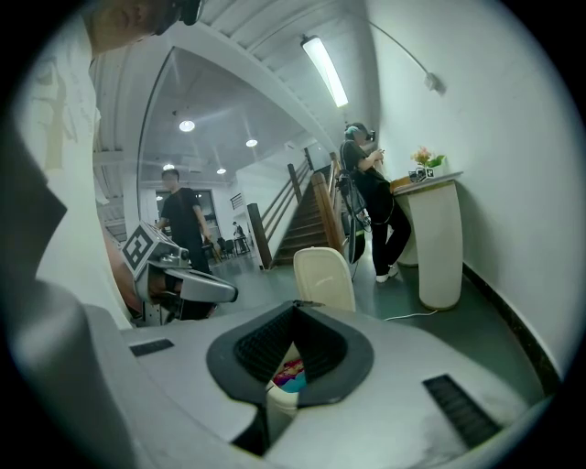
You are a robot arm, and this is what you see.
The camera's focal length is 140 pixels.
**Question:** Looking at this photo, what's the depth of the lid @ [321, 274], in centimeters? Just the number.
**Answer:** 37.8

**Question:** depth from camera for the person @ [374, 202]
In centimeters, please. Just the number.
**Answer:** 98.3

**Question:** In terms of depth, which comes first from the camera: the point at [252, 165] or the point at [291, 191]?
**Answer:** point at [252, 165]

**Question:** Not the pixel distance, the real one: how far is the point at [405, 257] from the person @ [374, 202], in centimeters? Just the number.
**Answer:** 75.3

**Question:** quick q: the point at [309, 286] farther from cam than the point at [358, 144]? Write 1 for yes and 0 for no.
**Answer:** 0

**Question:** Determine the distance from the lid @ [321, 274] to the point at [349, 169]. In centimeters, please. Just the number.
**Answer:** 103.2

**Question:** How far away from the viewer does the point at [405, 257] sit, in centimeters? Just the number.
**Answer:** 118.4

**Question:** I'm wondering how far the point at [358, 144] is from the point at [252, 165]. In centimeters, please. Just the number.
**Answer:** 263.2

